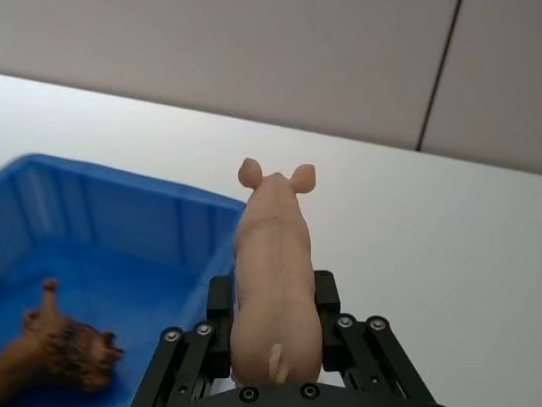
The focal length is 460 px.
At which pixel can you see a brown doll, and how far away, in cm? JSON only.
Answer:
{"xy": [23, 353], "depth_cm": 24.3}

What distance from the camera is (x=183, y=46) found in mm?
510

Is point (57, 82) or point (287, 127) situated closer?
point (287, 127)

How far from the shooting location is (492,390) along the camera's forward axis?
11.25 inches

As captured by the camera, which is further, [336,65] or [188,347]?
[336,65]

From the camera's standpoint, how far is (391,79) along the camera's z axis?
473mm

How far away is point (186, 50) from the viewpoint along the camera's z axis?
512mm

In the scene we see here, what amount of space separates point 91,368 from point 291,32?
0.37 m

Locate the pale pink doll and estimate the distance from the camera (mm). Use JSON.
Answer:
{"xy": [276, 267], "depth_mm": 154}

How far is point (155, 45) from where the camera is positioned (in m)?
0.52

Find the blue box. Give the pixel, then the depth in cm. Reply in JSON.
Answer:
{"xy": [110, 198], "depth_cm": 31.8}

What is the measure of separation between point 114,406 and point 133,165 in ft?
0.81

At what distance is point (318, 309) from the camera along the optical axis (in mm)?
156

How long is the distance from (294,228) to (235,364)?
0.165ft

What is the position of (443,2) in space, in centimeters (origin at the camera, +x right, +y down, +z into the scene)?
(16.1, -18.8, 41.7)

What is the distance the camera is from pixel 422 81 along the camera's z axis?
465 mm

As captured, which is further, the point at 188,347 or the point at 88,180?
the point at 88,180

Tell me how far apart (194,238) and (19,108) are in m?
0.35

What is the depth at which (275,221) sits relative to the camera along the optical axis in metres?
0.16

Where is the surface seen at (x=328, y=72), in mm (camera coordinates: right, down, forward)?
(62, -142, 485)
